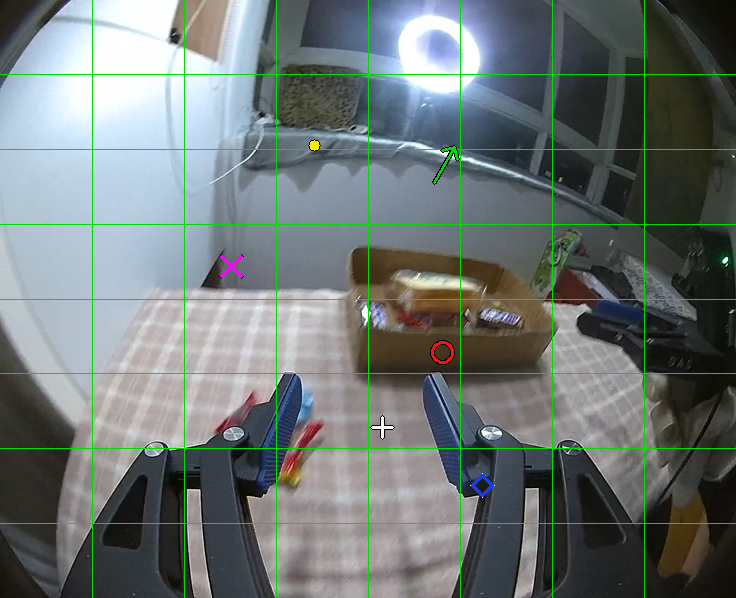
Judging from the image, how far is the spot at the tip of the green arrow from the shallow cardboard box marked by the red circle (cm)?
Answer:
144.1 cm
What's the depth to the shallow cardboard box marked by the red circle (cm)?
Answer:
27.6 cm
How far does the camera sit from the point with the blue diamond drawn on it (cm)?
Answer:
6.1 cm
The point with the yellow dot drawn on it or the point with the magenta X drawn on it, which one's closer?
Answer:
The point with the yellow dot drawn on it
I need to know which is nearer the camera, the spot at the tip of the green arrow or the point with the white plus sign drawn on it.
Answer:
The point with the white plus sign drawn on it
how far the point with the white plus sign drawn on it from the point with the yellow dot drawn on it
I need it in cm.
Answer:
64.1 cm
